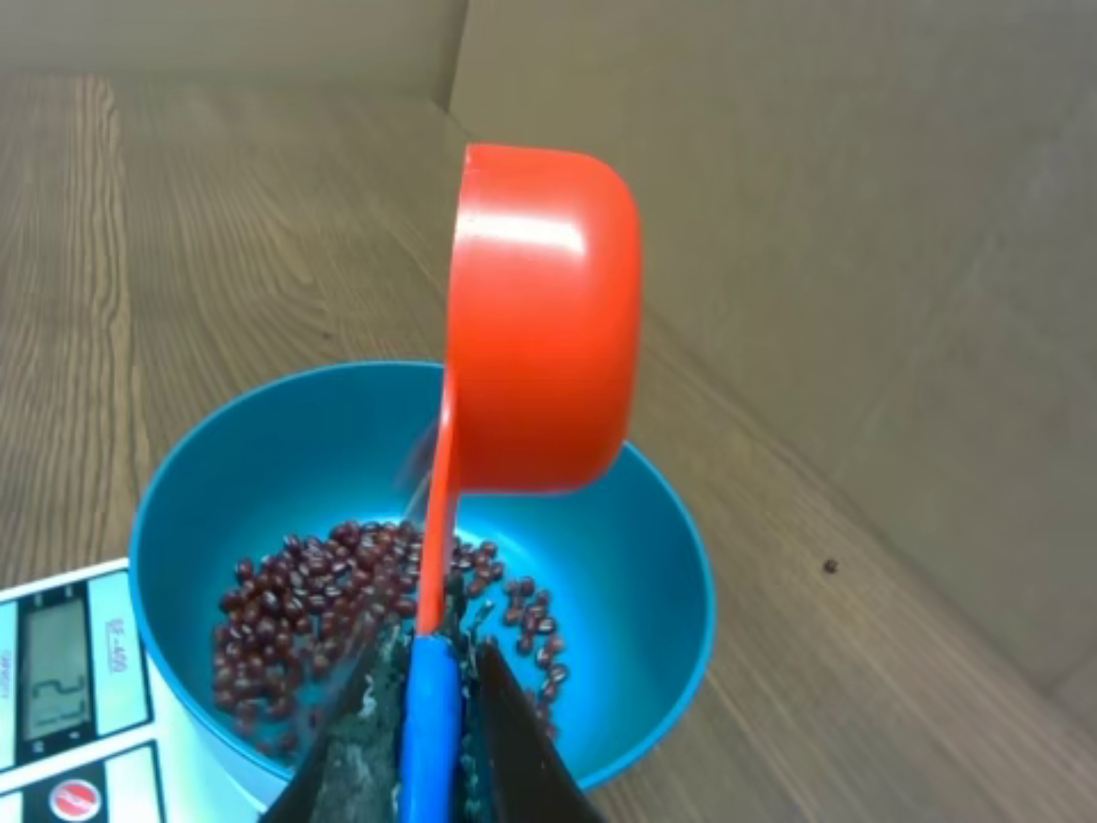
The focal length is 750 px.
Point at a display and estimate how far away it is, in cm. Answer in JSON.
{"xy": [58, 696], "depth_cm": 25.0}
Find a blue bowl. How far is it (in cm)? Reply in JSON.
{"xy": [286, 465], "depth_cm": 27.6}
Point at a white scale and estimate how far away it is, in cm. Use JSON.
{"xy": [78, 746], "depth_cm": 23.5}
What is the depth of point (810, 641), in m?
0.346
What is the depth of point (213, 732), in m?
0.160
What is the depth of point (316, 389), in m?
0.273
